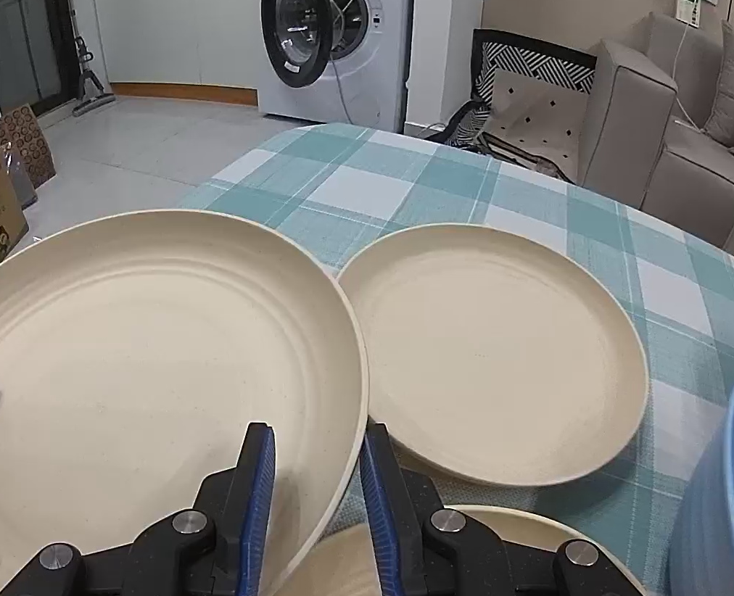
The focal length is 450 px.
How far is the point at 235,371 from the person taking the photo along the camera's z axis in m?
0.157

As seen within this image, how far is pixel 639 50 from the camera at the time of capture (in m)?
1.361

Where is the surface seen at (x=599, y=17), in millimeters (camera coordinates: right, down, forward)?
(979, -1144, 1361)

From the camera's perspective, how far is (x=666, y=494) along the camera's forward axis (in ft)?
0.630

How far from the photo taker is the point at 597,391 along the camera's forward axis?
0.236 m

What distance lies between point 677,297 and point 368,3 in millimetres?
1374

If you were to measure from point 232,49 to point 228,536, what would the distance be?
205.3 cm

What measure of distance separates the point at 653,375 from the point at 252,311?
0.261 metres

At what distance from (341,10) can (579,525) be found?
1.567m

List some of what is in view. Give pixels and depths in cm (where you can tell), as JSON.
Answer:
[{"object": "large cream plate", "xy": [135, 378], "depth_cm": 15.2}, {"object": "washing machine", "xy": [338, 16]}, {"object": "sofa", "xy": [730, 139]}, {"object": "table", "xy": [439, 175], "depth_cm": 42.5}]

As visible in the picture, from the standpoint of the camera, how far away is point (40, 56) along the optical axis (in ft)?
5.332

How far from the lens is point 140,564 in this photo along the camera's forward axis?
5.6 centimetres

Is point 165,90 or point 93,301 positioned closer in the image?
point 93,301

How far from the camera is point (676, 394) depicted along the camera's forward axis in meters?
0.245

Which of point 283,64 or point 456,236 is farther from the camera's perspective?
point 283,64

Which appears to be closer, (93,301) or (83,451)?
(83,451)

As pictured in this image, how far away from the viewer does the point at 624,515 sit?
184 mm

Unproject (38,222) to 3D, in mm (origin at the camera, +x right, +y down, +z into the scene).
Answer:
(-1060, -270, 1148)
